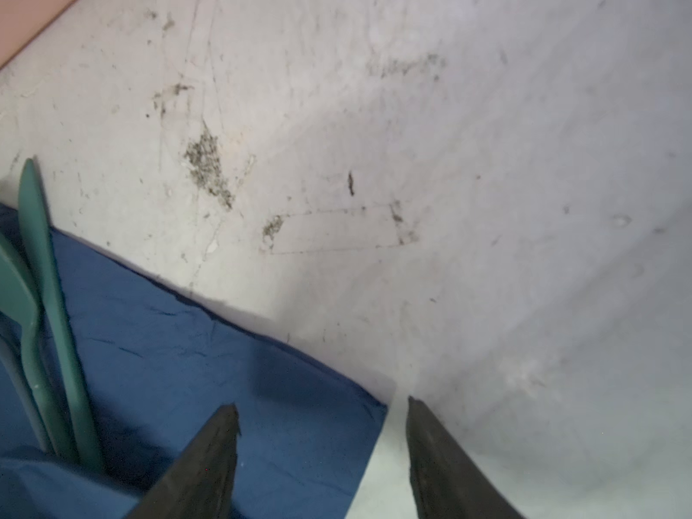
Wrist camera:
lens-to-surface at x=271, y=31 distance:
9.1 cm.
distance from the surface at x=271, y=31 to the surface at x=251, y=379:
11.4 cm.
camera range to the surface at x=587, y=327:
8.8 cm.
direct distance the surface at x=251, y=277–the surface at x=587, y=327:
10.3 cm.
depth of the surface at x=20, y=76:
11.1 cm.
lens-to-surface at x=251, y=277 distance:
10.5 cm.
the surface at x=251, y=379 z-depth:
10.8 cm.
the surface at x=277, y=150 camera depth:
9.7 cm.
